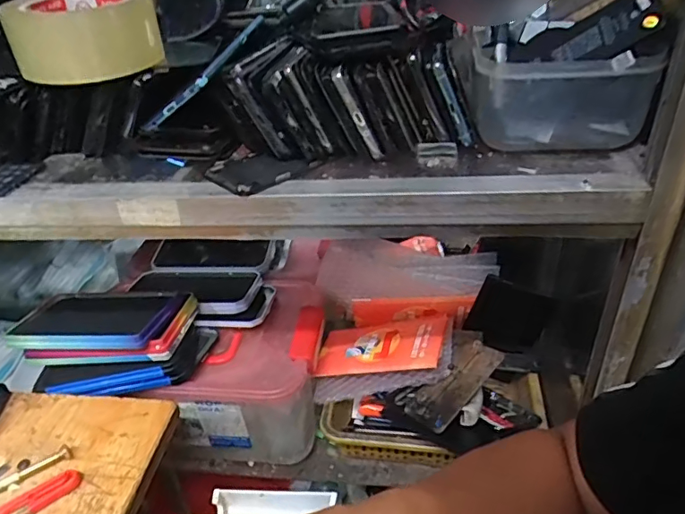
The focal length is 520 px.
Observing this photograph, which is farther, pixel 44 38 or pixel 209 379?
pixel 209 379

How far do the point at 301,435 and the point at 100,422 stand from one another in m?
0.232

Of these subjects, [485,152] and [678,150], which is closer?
[678,150]

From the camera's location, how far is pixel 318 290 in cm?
70.2

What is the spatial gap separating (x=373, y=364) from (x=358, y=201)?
299mm

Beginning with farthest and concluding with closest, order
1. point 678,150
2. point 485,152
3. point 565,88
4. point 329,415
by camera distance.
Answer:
1. point 329,415
2. point 485,152
3. point 565,88
4. point 678,150

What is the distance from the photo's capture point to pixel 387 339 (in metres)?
0.645

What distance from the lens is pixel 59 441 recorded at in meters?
0.486

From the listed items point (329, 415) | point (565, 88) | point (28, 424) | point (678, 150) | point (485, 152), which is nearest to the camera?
point (678, 150)

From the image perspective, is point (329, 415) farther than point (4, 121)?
Yes

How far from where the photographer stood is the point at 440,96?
394 millimetres

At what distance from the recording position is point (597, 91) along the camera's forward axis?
1.173ft

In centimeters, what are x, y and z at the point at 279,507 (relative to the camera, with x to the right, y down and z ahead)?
(-4.7, 18.6, 38.5)

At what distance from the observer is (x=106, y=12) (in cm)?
39.2

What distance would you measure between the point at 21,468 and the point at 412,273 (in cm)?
46.3

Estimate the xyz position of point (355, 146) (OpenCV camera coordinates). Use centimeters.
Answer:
(1.0, -8.5, 40.4)

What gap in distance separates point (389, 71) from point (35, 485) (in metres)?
0.458

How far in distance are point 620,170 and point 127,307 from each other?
0.525m

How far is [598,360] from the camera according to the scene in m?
0.437

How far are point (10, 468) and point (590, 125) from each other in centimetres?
56.4

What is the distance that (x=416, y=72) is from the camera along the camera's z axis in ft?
1.276

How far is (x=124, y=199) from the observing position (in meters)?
0.395

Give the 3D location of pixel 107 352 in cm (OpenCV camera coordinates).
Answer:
(-25.4, 10.3, 55.7)
